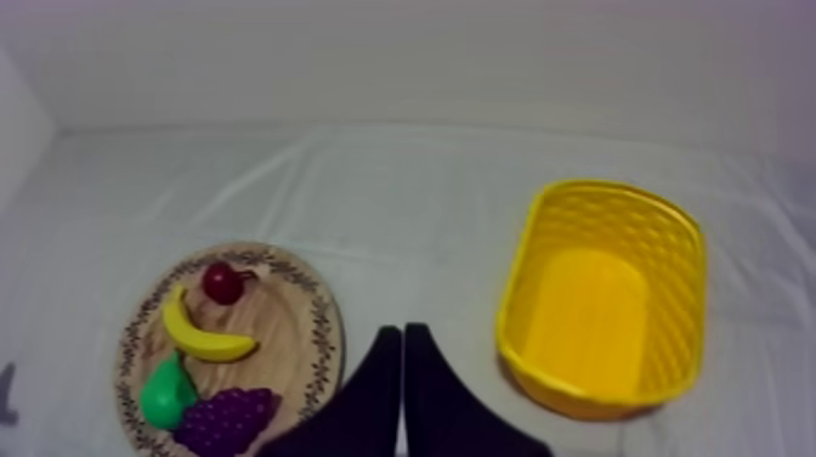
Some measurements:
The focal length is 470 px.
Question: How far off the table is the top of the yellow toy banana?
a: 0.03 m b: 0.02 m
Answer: a

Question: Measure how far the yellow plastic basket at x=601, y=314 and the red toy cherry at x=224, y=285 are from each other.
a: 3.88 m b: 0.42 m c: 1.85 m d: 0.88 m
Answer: b

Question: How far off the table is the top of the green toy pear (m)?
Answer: 0.05 m.

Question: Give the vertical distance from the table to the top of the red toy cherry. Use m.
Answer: 0.04 m.

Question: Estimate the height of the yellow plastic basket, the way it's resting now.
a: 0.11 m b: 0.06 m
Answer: a

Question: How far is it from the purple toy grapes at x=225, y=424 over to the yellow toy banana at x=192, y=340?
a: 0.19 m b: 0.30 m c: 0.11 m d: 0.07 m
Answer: c

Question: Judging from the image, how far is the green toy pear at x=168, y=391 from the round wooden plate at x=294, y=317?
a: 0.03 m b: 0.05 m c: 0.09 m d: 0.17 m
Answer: d

